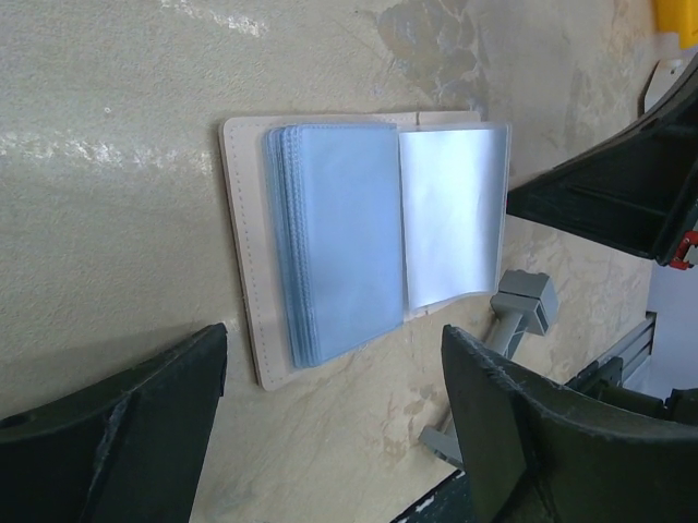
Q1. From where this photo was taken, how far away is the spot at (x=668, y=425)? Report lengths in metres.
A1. approximately 0.071 metres

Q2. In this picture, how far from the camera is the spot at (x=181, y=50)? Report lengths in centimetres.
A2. approximately 13.2 centimetres

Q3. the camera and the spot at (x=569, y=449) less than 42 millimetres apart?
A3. no

